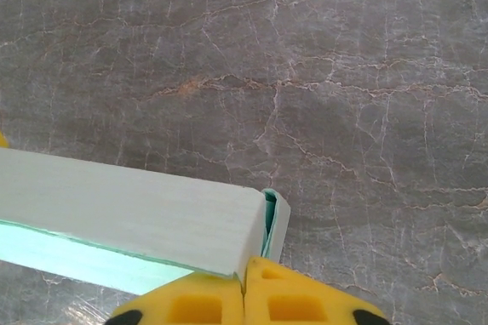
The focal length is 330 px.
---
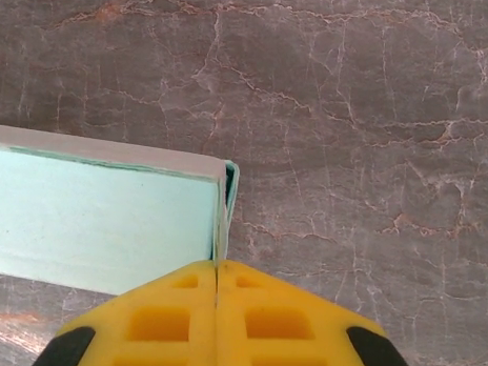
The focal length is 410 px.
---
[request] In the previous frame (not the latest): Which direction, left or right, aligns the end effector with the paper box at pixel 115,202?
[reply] left
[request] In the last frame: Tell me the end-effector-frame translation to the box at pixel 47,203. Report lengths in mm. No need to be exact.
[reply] 45 to the left; 8 up; 19 forward
